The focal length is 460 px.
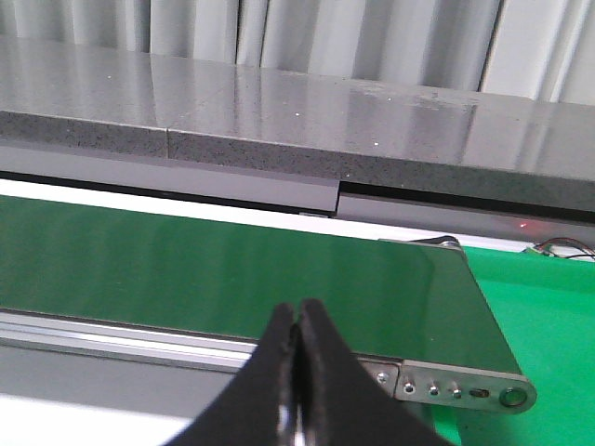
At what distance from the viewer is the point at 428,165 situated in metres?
0.556

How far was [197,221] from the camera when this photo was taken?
0.411 m

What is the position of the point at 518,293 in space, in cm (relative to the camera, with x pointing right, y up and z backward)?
(23.2, -8.4, -48.0)

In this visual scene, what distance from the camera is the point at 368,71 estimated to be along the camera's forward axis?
113.6 centimetres

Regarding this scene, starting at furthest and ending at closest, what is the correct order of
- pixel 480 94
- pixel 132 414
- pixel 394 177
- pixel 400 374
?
pixel 480 94 → pixel 394 177 → pixel 132 414 → pixel 400 374

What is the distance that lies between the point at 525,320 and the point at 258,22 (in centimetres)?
89.2

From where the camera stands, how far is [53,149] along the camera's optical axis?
1.918ft

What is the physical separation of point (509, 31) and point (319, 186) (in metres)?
0.761

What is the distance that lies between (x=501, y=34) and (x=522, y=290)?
796 mm

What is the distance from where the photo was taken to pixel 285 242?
1.281ft

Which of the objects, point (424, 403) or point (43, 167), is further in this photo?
point (43, 167)

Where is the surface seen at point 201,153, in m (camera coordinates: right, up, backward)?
(-0.116, 0.073, -0.568)

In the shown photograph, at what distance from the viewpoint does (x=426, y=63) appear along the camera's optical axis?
1.114 meters

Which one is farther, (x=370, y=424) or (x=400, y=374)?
(x=400, y=374)

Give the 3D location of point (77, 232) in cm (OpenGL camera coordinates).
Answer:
(-17.6, -1.7, -37.4)

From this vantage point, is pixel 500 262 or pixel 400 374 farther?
pixel 500 262

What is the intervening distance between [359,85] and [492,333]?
0.799 meters

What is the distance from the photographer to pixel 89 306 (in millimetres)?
294

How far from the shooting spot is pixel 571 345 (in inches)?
16.22

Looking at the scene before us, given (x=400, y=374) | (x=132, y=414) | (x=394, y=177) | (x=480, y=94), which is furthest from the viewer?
(x=480, y=94)

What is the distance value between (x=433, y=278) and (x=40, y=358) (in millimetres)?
302

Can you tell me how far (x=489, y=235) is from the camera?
0.606m

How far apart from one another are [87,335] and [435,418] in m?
0.220
